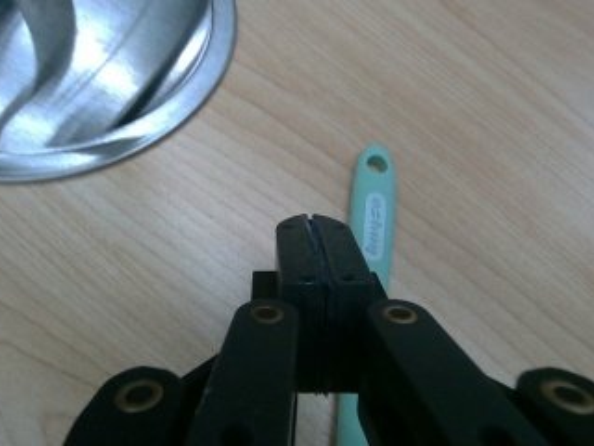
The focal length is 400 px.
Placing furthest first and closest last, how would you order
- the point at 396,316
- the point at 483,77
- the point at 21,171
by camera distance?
1. the point at 483,77
2. the point at 21,171
3. the point at 396,316

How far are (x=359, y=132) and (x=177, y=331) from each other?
0.322 feet

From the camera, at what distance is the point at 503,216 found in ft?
0.51

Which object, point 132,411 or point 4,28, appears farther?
point 4,28

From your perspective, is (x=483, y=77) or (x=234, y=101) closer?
(x=234, y=101)

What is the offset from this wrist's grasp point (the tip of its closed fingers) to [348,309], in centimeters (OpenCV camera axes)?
(0.7, 1.0, -3.5)

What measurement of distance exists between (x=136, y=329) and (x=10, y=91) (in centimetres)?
9.8

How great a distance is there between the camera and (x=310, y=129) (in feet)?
0.51

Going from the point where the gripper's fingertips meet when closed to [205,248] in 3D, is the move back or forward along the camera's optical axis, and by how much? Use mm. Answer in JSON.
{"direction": "forward", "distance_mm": 20}

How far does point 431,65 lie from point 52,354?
178 millimetres

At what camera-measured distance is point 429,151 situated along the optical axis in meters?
0.16

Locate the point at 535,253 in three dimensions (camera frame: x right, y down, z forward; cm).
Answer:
(8.8, 1.1, 15.3)

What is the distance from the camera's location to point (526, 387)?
0.188 ft

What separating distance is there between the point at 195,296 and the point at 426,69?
0.13 metres

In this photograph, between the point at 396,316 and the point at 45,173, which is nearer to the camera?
the point at 396,316

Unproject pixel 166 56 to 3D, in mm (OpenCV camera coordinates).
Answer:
(-51, -64, 153)

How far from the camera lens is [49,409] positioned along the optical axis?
10.9cm

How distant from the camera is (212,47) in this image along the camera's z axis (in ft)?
0.52

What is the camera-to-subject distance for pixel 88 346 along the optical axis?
0.381 feet

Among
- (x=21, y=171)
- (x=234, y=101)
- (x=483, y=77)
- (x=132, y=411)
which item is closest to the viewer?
(x=132, y=411)

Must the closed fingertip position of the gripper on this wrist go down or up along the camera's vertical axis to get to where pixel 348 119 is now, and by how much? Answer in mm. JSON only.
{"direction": "up", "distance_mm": 47}

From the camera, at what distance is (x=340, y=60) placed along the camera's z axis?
16.9 centimetres

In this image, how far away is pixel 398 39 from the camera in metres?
0.18

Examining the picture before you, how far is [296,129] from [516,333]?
4.17 inches

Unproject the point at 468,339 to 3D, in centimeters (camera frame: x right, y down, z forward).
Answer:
(5.7, 3.9, 13.7)

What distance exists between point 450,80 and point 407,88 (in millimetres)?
20

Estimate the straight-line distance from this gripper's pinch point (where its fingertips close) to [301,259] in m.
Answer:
0.03
